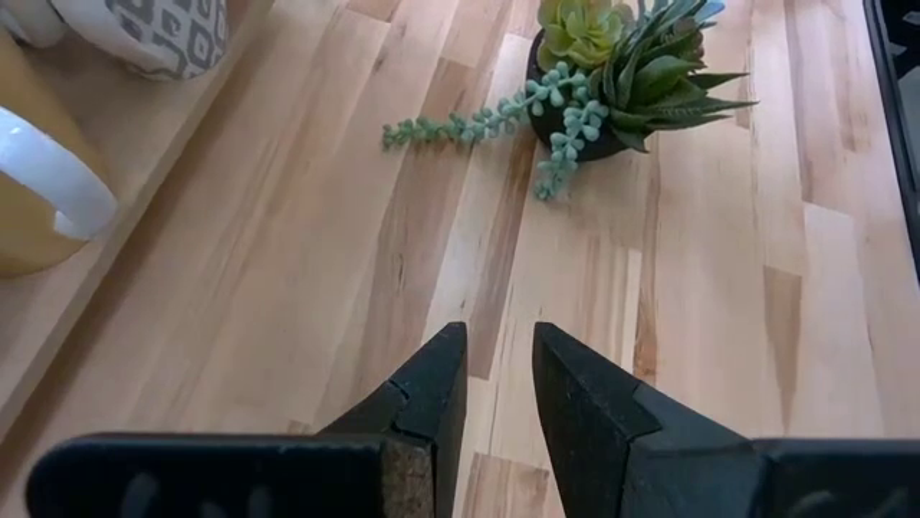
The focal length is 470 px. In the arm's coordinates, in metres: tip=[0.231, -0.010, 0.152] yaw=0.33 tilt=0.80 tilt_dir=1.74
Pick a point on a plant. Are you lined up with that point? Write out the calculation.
Plant: pixel (582, 26)
Where the gripper would land, going straight down: (434, 423)
Gap right in the image ~ 0.079 m
Gap up in the image ~ 0.227 m
Image right, in the arm's axes = (cos(yaw), sin(yaw)) = (cos(0.33), sin(0.33)) = (0.946, 0.324)
Image up, in the arm's axes = (-sin(yaw), cos(yaw)) = (-0.324, 0.946)
Move = gap right * image right + gap up * image up = 0.079 * (0.946, 0.324) + 0.227 * (-0.324, 0.946) = (0.001, 0.240) m
New position = tip + move = (0.231, -0.010) + (0.001, 0.240) = (0.232, 0.230) m
Distance to move = sqrt(0.001**2 + 0.240**2) = 0.240 m
Lined up (within 0.02 m)? 0.240 >= 0.02, so no
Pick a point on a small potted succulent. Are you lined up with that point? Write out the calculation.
Small potted succulent: pixel (618, 85)
Where the gripper would land, going straight down: (434, 423)
Gap right in the image ~ 0.093 m
Gap up in the image ~ 0.174 m
Image right, in the arm's axes = (cos(yaw), sin(yaw)) = (cos(0.33), sin(0.33)) = (0.946, 0.324)
Image up, in the arm's axes = (-sin(yaw), cos(yaw)) = (-0.324, 0.946)
Move = gap right * image right + gap up * image up = 0.093 * (0.946, 0.324) + 0.174 * (-0.324, 0.946) = (0.032, 0.195) m
New position = tip + move = (0.231, -0.010) + (0.032, 0.195) = (0.263, 0.185) m
Distance to move = sqrt(0.032**2 + 0.195**2) = 0.198 m
Lined up (within 0.02 m)? 0.198 >= 0.02, so no
